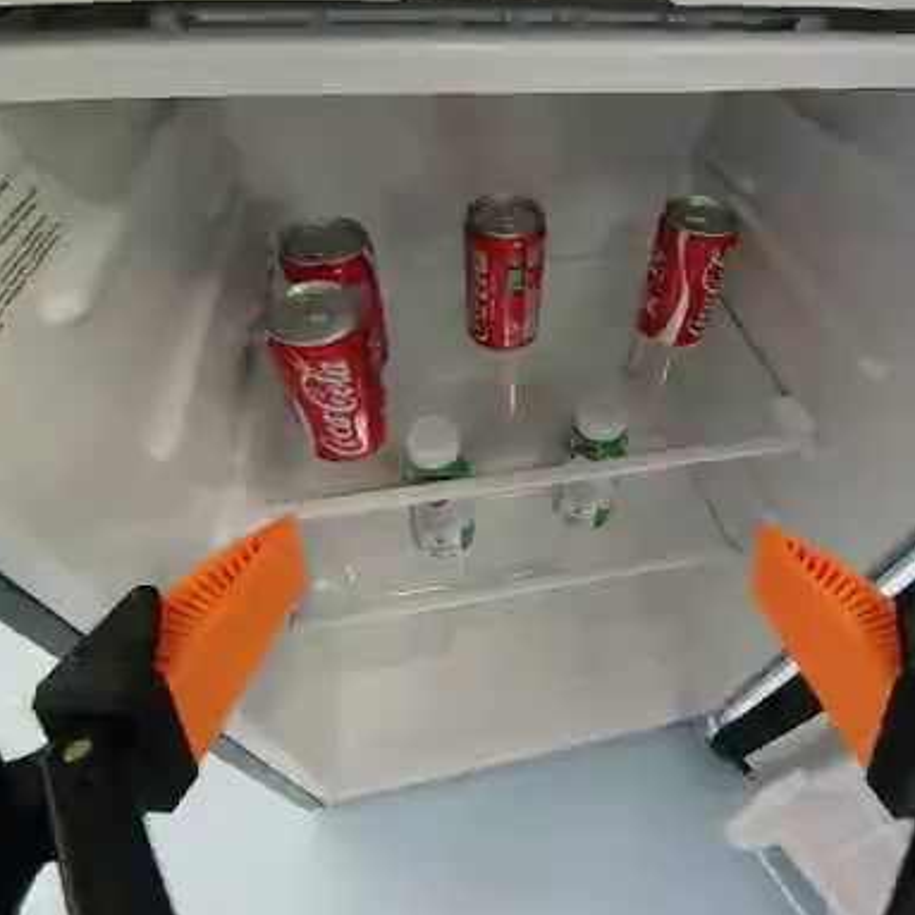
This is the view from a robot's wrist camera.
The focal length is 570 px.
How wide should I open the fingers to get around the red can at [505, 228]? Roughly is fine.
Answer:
Best guess: 52 mm.
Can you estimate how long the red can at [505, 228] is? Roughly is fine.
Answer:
About 105 mm, I think.
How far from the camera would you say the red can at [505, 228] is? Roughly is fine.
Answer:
Roughly 378 mm.
